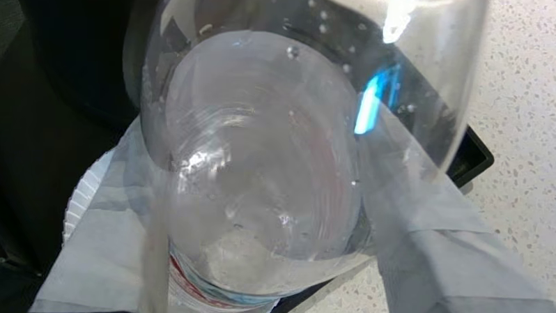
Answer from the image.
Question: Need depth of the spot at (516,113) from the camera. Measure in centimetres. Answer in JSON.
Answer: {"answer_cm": 31.9}

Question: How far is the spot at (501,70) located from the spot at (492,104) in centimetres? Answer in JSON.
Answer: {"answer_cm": 3.1}

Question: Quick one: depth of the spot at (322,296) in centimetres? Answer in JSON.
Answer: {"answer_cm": 23.4}

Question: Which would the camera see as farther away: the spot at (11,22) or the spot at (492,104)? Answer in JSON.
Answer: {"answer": "spot at (492,104)"}

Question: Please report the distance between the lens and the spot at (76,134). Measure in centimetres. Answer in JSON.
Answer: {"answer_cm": 23.0}

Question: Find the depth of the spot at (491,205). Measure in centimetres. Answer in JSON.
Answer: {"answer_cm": 28.3}

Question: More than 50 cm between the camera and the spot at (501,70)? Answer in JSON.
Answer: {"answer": false}

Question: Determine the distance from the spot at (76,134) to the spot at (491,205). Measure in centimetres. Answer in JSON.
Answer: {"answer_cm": 24.2}

